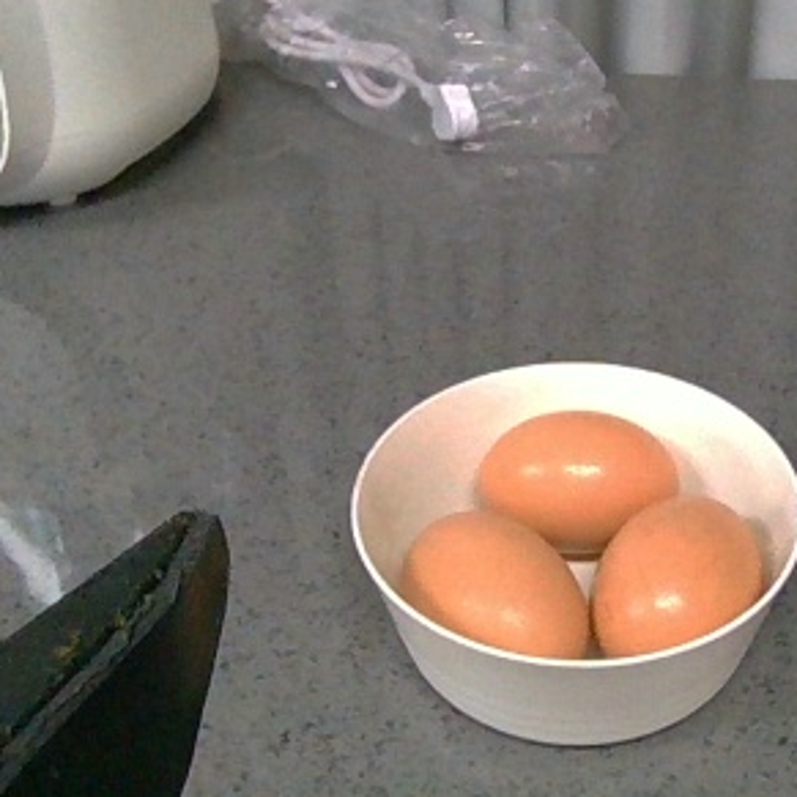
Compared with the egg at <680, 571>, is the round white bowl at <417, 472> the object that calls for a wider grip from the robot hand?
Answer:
yes
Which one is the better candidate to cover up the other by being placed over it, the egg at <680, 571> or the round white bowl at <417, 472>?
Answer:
the round white bowl
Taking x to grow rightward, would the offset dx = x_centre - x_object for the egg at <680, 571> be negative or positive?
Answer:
negative
